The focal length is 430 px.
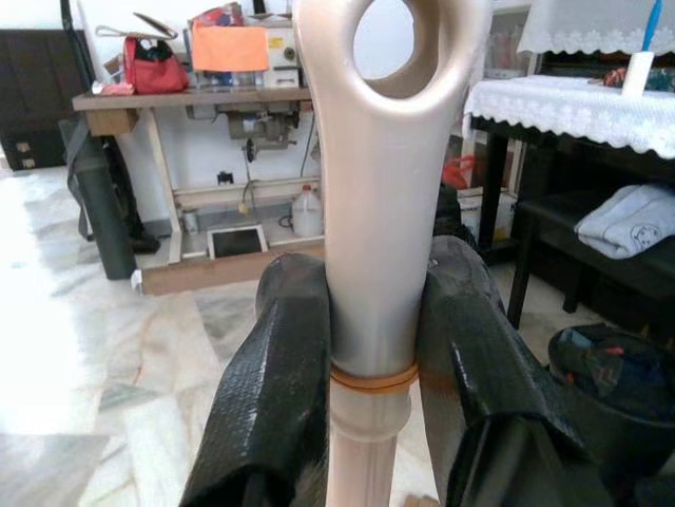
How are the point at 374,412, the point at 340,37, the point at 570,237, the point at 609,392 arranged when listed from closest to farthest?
1. the point at 340,37
2. the point at 374,412
3. the point at 609,392
4. the point at 570,237

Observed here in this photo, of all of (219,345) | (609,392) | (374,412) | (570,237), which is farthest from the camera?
(219,345)

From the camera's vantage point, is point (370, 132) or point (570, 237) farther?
point (570, 237)

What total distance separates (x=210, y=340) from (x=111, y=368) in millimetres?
288

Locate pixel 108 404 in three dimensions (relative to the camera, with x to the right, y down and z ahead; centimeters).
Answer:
(-62.7, 40.5, 114.1)

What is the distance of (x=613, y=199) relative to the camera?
3.295 ft

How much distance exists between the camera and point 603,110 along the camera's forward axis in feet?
3.39

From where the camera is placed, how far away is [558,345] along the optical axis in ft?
3.09

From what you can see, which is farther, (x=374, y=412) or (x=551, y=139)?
(x=551, y=139)

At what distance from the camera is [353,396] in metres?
0.10

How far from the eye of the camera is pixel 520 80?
138.4 centimetres

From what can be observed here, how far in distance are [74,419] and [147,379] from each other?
19.1 cm

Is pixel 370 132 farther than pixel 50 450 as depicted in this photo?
No

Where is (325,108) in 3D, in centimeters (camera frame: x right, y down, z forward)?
(-0.3, -2.3, 6.8)

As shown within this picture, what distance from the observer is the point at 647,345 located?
3.044 feet

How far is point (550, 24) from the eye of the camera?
1.38 metres

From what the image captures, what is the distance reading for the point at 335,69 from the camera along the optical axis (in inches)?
2.47

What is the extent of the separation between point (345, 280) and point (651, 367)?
1.05 meters

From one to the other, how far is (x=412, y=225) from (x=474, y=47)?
3.0cm

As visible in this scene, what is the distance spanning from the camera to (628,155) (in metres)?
0.99

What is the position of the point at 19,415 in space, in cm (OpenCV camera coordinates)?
(-83.7, 42.3, 110.9)

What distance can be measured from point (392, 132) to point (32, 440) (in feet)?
4.36
